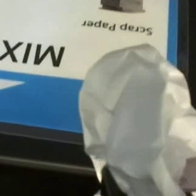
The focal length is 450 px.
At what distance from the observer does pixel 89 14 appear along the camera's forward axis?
30.7 centimetres

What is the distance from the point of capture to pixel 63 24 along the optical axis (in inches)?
11.79

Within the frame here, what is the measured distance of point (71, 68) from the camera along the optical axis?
10.84 inches

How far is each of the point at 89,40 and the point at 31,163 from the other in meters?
0.096

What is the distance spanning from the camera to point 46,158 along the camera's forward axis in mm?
236

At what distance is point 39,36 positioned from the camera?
29.1 centimetres

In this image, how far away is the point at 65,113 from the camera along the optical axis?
10.02 inches

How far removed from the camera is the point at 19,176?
9.61 inches

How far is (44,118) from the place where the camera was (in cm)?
25.1

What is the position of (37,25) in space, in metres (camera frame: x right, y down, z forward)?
(-0.041, -0.048, 0.297)

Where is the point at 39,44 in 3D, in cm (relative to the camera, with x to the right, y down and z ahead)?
(-3.8, -3.4, 28.6)

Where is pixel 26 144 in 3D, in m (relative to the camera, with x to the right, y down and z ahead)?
(-0.039, 0.026, 0.240)

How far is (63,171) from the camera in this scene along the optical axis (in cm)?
23.5

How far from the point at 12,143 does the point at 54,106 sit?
33 millimetres
